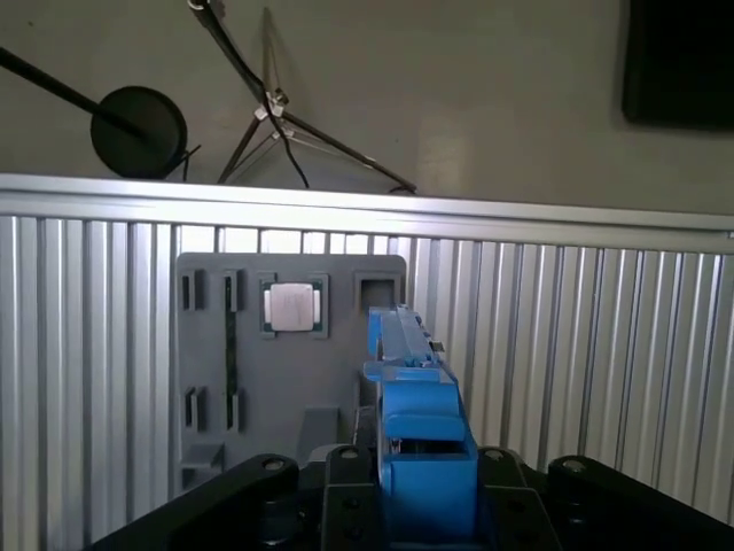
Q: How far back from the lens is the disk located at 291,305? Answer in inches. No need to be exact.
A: About 16 in.
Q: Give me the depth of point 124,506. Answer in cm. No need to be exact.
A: About 42 cm.
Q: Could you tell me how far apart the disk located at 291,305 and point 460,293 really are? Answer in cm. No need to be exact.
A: About 16 cm.
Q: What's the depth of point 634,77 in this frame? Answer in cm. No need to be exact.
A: About 123 cm.
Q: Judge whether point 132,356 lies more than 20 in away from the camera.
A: No.
